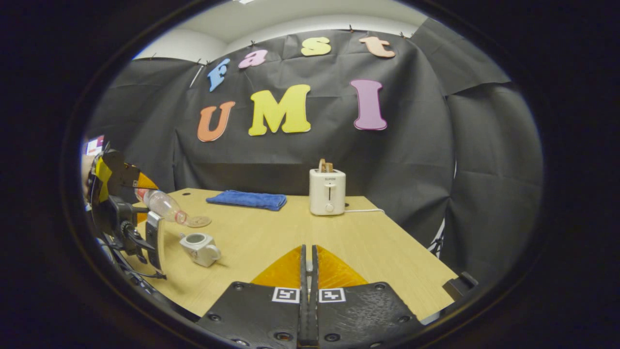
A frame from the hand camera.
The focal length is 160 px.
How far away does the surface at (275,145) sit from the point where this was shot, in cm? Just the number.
73.0
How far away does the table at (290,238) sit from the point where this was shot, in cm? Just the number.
35.7
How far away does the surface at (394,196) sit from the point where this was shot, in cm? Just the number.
64.8
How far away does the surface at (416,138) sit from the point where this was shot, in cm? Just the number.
56.6
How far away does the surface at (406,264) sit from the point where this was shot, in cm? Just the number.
20.7
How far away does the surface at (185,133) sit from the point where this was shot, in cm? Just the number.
76.3
